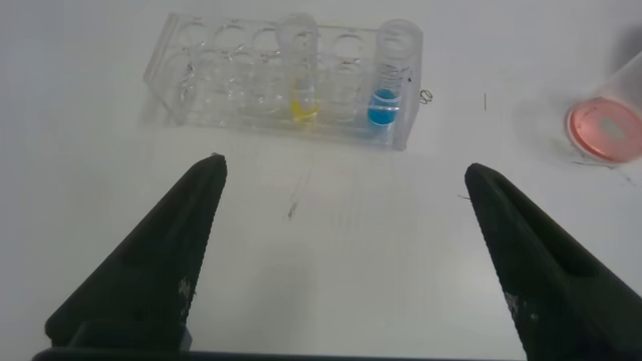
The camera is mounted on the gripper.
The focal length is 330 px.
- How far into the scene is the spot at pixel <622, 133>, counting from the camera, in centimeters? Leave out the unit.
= 31.8
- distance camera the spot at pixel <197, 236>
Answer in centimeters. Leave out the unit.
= 9.4
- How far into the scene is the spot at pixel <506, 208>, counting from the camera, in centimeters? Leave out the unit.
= 9.5
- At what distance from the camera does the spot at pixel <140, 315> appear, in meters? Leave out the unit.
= 0.069
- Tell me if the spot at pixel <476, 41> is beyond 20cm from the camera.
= yes
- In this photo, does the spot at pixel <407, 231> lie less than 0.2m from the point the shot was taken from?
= no
